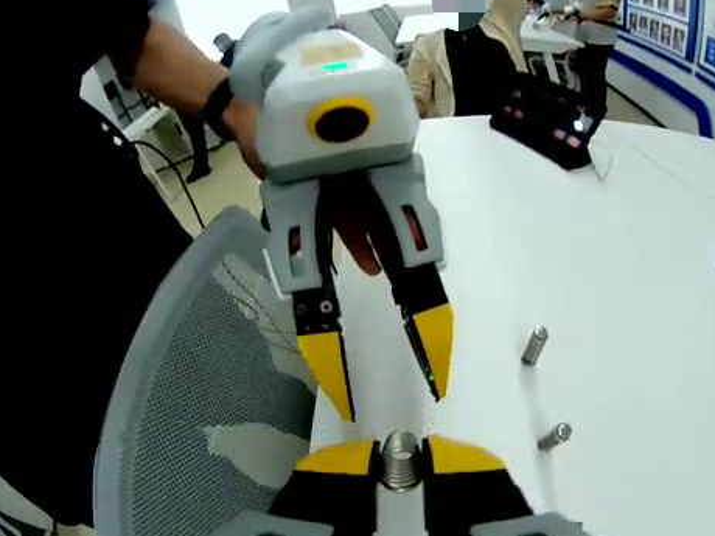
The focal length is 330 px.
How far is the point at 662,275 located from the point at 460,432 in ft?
1.105

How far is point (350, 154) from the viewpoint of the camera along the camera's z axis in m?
0.148

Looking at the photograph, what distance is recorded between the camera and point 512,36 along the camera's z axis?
2.299ft

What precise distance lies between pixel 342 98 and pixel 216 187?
279.0 cm

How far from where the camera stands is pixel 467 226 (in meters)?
0.426

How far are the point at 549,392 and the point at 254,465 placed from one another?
30.9 centimetres

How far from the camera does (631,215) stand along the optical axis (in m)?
0.365

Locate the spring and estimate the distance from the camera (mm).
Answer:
[400, 462], 95 mm

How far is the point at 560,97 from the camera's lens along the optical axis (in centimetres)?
45.7

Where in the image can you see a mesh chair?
(210,415)

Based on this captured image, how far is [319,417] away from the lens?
299 mm

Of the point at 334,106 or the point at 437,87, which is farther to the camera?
the point at 437,87

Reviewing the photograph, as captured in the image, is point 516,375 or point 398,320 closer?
point 516,375

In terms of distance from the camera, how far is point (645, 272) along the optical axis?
0.298m

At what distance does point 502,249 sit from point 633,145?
1.606ft

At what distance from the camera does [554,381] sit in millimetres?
259

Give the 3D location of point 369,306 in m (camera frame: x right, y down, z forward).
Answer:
(0.013, 0.045, 0.374)

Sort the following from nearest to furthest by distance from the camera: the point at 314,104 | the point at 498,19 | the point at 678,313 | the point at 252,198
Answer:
the point at 314,104
the point at 678,313
the point at 498,19
the point at 252,198

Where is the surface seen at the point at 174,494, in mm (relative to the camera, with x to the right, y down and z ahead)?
(-171, 193, 204)
